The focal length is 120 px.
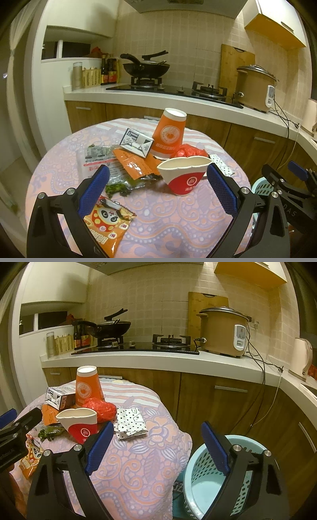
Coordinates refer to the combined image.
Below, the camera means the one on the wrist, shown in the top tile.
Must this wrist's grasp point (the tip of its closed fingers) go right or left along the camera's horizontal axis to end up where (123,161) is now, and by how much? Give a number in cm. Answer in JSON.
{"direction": "left", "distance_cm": 6.2}

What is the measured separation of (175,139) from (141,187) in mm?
131

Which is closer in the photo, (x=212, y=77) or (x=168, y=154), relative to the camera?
(x=168, y=154)

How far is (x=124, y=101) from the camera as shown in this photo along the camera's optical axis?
52.1 cm

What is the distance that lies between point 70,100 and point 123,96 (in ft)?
1.481

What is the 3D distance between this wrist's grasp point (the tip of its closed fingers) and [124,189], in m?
0.112

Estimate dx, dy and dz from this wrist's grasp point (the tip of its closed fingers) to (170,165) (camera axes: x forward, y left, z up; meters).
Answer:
(0.065, -0.021, -0.022)

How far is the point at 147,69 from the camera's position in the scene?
636 mm

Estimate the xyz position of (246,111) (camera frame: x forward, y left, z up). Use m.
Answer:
(0.433, -0.388, 0.089)

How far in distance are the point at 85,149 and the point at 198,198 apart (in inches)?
10.17

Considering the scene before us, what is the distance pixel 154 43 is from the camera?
87.2 centimetres

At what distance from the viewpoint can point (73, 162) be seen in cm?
25.8

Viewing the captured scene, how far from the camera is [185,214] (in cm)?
17.6

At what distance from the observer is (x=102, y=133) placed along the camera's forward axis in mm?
392

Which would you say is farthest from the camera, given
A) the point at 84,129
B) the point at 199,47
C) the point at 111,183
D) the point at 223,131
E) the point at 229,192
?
the point at 199,47

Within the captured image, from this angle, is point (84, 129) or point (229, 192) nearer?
point (229, 192)

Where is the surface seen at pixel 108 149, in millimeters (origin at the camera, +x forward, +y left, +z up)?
(249, 110, -39)

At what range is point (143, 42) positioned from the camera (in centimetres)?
88.5

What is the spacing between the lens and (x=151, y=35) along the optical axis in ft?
2.765

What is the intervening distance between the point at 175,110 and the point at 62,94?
2.618 ft

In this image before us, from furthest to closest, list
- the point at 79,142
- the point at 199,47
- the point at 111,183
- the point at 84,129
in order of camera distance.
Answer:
the point at 199,47 → the point at 84,129 → the point at 79,142 → the point at 111,183

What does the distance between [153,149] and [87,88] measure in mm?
762

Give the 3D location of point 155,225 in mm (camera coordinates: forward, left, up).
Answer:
(157, 5, -153)

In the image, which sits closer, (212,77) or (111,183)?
(111,183)

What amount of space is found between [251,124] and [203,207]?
40.0cm

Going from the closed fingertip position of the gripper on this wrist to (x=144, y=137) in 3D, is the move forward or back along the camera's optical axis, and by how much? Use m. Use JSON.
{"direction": "forward", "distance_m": 0.094}

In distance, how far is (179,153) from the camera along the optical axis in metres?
0.245
